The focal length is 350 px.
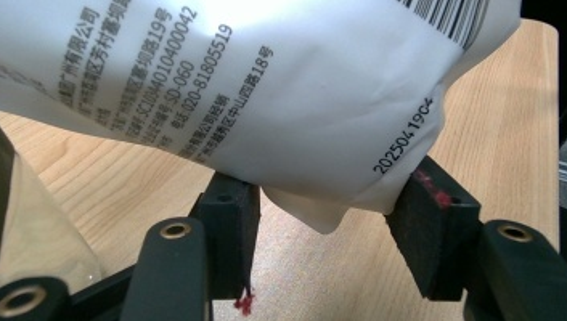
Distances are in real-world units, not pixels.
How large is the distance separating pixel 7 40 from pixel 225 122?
45 mm

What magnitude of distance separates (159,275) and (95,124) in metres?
0.045

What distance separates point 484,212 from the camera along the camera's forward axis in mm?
165

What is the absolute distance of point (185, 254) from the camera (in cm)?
6.2

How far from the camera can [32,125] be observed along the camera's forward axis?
234 mm

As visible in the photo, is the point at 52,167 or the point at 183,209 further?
the point at 52,167

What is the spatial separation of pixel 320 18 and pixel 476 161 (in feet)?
0.546

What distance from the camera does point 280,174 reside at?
0.077 metres

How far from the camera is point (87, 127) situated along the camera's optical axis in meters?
0.086

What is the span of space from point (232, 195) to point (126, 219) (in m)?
0.120

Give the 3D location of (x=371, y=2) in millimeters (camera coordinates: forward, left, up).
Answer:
(61, -16, 28)

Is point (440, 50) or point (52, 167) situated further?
point (52, 167)

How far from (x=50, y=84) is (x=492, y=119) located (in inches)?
9.11

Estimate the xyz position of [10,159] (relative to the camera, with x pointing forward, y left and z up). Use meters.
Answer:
(0.100, 0.078, 0.000)

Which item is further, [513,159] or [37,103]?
[513,159]

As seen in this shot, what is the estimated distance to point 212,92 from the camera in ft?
0.210

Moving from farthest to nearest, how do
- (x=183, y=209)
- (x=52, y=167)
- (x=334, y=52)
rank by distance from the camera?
1. (x=52, y=167)
2. (x=183, y=209)
3. (x=334, y=52)

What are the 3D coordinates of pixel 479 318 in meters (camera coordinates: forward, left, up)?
(0.070, -0.040, -0.032)

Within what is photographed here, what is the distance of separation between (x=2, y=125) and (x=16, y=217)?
0.189 m

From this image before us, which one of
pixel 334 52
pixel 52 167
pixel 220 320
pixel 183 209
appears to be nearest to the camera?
pixel 334 52

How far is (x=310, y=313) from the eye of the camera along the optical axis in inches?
5.27

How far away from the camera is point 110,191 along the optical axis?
0.612 ft

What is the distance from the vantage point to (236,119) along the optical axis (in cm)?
6.7
